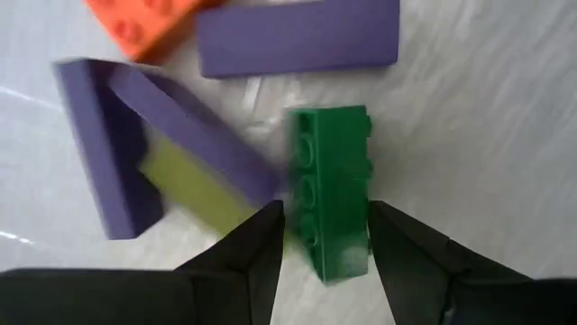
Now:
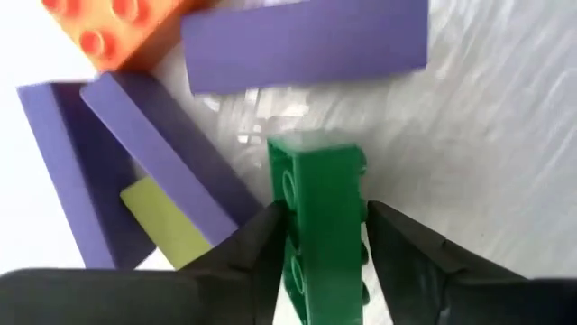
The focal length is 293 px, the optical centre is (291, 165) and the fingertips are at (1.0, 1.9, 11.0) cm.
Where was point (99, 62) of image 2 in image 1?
[127, 45]
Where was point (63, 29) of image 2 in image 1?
[98, 17]
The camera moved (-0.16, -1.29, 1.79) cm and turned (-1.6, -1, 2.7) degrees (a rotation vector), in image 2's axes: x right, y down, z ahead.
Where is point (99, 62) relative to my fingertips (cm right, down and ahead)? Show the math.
In image 1: (127, 45)
Lens distortion: small
Corrected for the turn = (127, 45) rotated by (1.6, 1, -2.7) degrees = (126, 44)
Shift in x = 126 − 99 = 27 px
Pixels from centre = 126 − 291 = -165 px
Depth = (focal length × move right − pixels from centre × move ahead) / shift = (293 × (-0.16) − (-165) × 1.79) / 27 = (-46.88 − (-295.35)) / 27 = 248.47 / 27 = 9.2 cm
Right of the camera = (x − centre x) × depth / focal length = (99 − 291) × 9.2 / 293 = -6.0 cm
Down from the camera = (y − centre y) × depth / focal length = (62 − 165) × 9.2 / 293 = -3.2 cm
From the fingertips = (right, down, depth) − fingertips = (-6.0, -3.2, 9.2) − (1.0, 1.9, 11.0) = (-7.0, -5.1, -1.8) cm
If I closed now, would that point be between the fingertips? no
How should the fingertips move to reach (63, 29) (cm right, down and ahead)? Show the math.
In image 1: (98, 17)
Lens distortion: small
Corrected for the turn = (98, 17) rotated by (1.6, 1, -2.7) degrees = (96, 18)
Shift in x = 96 − 63 = 33 px
Pixels from centre = 96 − 291 = -195 px
Depth = (focal length × move right − pixels from centre × move ahead) / shift = (293 × (-0.16) − (-195) × 1.79) / 33 = (-46.88 − (-349.05)) / 33 = 302.17 / 33 = 9.2 cm
Right of the camera = (x − centre x) × depth / focal length = (63 − 291) × 9.2 / 293 = -7.2 cm
Down from the camera = (y − centre y) × depth / focal length = (29 − 165) × 9.2 / 293 = -4.3 cm
From the fingertips = (right, down, depth) − fingertips = (-7.2, -4.3, 9.2) − (1.0, 1.9, 11.0) = (-8.2, -6.2, -1.8) cm
If I closed now, would that point be between the fingertips? no
